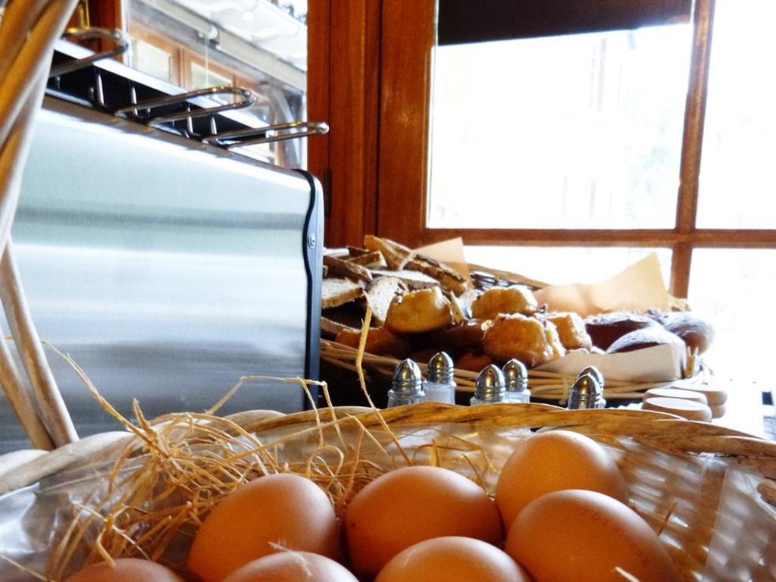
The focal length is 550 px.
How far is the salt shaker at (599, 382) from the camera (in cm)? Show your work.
Endpoints: (580, 373), (605, 405)
Real span ≈ 4.0 cm
Span in the image = √((605 - 580)² + (405 - 373)²) = 41 px
Depth = focal length × real span / span in the image = 550 × 4.0 / 41 = 53.7 cm
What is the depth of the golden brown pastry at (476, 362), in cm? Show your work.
Endpoints: (458, 359), (491, 363)
Real span ≈ 4.4 cm
Span in the image = √((491 - 458)² + (363 - 359)²) = 33 px
Depth = focal length × real span / span in the image = 550 × 4.4 / 33 = 73.3 cm
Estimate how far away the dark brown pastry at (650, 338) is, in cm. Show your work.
Endpoints: (605, 350), (685, 344)
Real span ≈ 10.7 cm
Span in the image = √((685 - 605)² + (350 - 344)²) = 80 px
Depth = focal length × real span / span in the image = 550 × 10.7 / 80 = 73.6 cm
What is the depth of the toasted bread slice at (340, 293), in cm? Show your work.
Endpoints: (321, 293), (363, 293)
Real span ≈ 6.4 cm
Span in the image = 363 - 321 = 42 px
Depth = focal length × real span / span in the image = 550 × 6.4 / 42 = 83.8 cm
